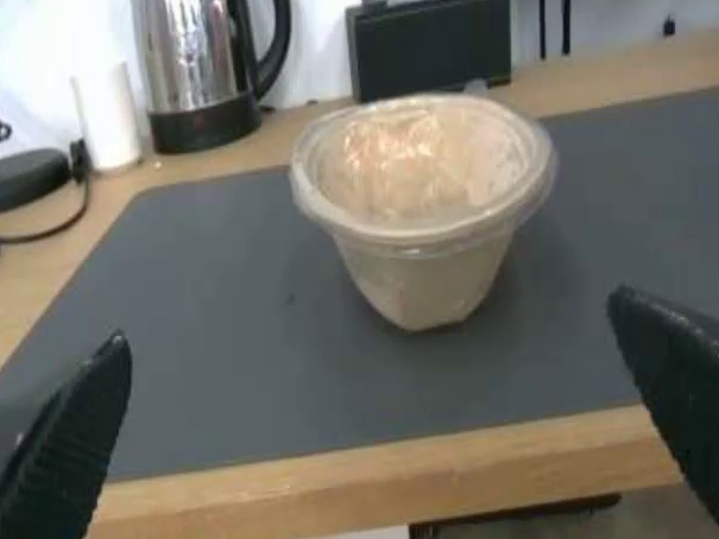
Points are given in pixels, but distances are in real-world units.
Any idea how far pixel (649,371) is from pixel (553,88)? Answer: roughly 64.9 centimetres
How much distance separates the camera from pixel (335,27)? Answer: Roughly 83.2 centimetres.
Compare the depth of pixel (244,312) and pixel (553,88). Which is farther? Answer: Looks like pixel (553,88).
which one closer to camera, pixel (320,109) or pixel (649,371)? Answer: Pixel (649,371) is nearer.
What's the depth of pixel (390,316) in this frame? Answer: Pixel (390,316) sits about 31.7 centimetres away.
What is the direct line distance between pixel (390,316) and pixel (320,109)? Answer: They're about 54.6 centimetres apart.
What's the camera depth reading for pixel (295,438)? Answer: 26.9 centimetres.
